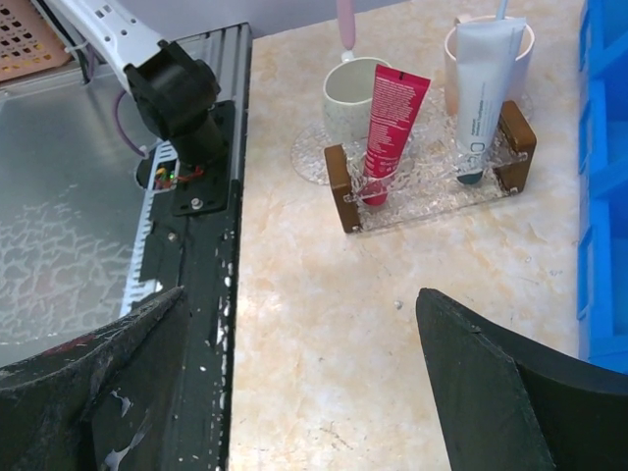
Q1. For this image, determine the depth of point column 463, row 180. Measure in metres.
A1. Approximately 0.438 metres.

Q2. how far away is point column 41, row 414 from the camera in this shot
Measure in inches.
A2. About 2.6 inches from the camera.

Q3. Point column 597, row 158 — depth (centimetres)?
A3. Estimated at 37.4 centimetres.

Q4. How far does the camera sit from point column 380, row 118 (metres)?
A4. Roughly 0.373 metres.

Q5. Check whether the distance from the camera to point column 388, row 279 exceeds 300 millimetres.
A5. Yep.

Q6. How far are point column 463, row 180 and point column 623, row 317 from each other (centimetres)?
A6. That's roughly 18.6 centimetres.

